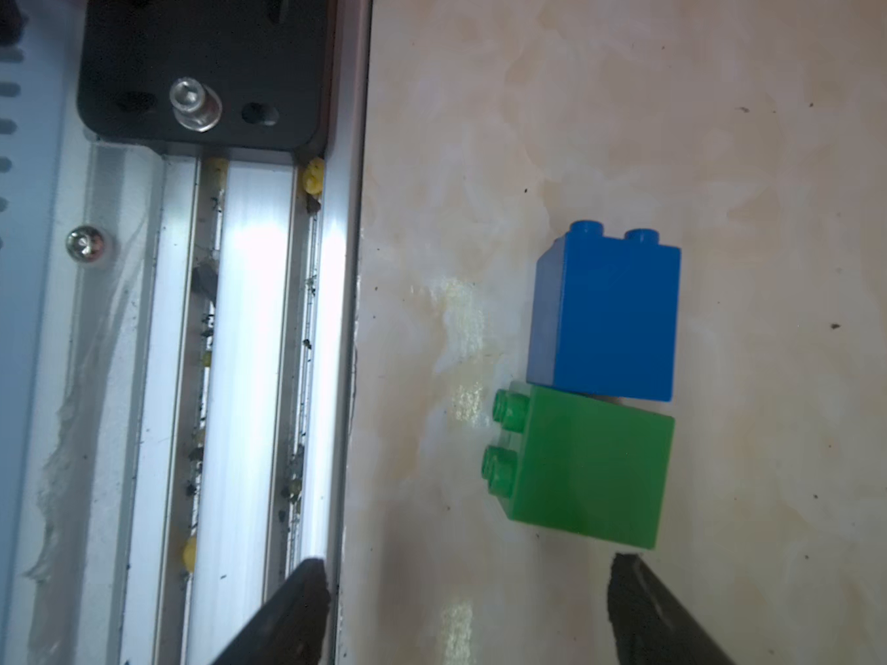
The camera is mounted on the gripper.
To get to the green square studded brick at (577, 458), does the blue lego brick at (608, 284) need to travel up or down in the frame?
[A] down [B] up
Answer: A
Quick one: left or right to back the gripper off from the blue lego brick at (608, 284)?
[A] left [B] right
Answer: A
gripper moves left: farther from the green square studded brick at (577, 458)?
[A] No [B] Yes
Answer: B
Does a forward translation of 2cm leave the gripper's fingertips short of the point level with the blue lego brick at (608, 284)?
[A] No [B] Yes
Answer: B
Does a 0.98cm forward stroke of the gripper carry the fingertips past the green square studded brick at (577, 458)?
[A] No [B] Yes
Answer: A
